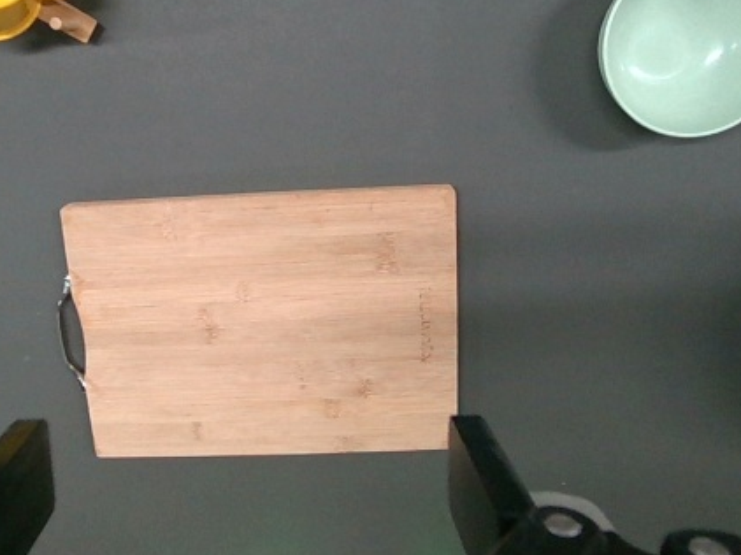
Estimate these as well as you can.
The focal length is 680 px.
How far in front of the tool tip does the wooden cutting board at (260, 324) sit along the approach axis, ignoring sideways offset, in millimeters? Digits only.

423

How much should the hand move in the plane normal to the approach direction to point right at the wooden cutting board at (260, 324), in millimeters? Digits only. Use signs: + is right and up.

(-20, -79)

